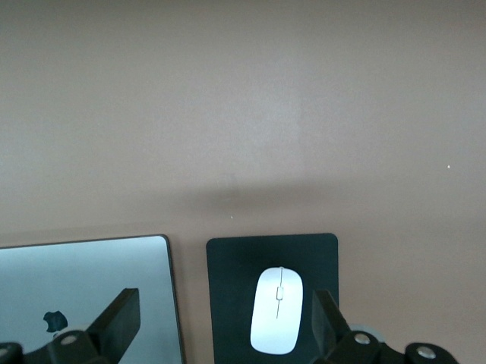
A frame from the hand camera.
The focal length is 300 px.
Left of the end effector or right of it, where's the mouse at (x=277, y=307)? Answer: right
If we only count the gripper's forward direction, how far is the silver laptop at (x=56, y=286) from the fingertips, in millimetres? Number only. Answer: 194
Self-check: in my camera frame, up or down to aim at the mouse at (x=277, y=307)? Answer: down
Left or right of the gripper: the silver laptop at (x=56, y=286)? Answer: left
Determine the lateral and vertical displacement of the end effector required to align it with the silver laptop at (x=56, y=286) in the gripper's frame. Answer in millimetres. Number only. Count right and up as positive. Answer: [-226, -82]
